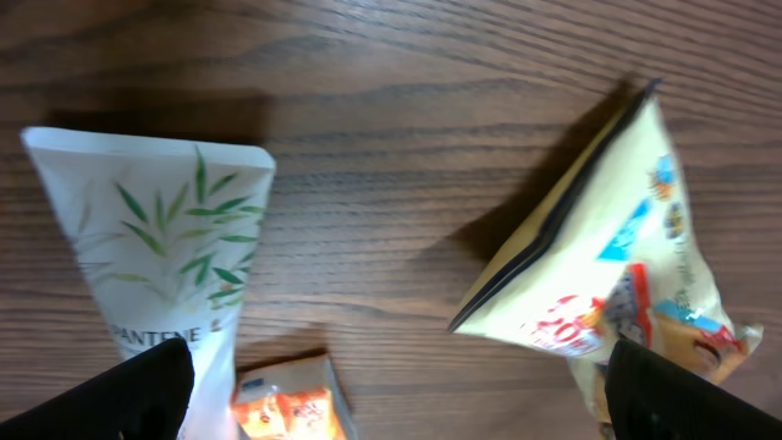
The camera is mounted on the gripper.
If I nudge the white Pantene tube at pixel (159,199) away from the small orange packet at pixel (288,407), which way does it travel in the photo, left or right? Left.
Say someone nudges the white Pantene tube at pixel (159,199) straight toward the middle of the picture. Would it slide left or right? Right.
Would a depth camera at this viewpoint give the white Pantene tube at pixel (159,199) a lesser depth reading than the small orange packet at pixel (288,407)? Yes.
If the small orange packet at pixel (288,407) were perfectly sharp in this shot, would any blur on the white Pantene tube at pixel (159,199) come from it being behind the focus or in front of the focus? In front of the focus.
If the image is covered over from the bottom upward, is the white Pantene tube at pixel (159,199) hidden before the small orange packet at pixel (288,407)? No.
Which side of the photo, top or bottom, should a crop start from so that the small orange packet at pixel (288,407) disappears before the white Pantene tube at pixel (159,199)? Bottom.
